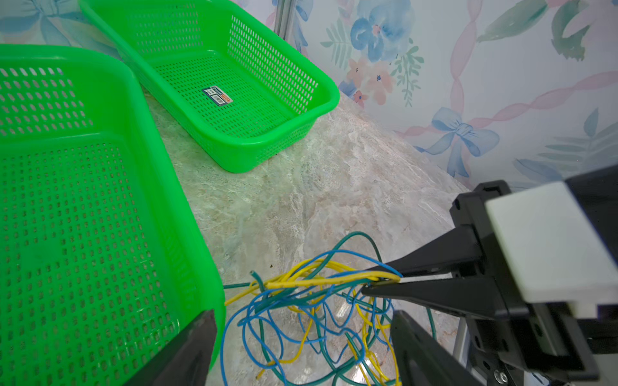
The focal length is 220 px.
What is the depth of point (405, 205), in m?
0.414
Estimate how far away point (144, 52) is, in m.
0.409
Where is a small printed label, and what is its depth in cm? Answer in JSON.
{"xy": [213, 91], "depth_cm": 43.0}
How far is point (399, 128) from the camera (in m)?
0.589
